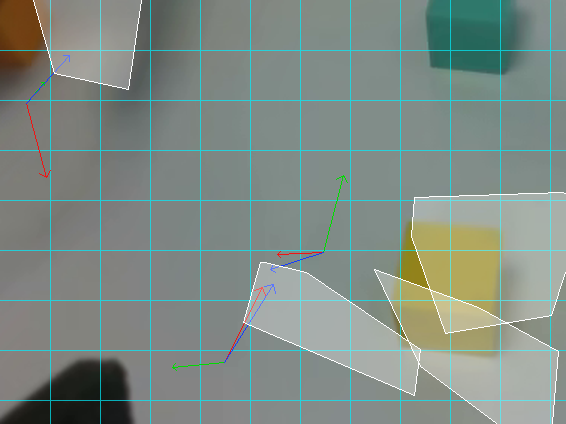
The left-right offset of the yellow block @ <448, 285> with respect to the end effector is 9 mm to the right.
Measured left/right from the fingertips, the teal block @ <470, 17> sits 23 mm to the right.
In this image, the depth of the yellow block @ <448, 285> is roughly 320 mm.
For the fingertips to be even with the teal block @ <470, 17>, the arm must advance 301 mm.
